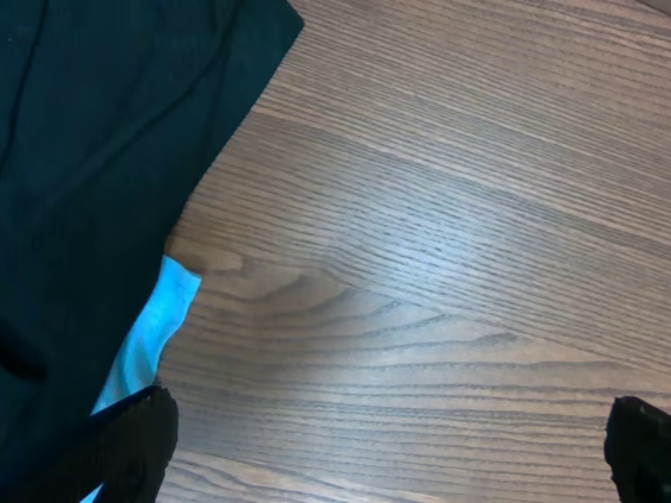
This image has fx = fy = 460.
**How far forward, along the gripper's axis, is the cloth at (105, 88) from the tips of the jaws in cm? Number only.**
19

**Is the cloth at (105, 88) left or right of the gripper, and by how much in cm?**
left 16

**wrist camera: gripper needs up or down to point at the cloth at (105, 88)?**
up

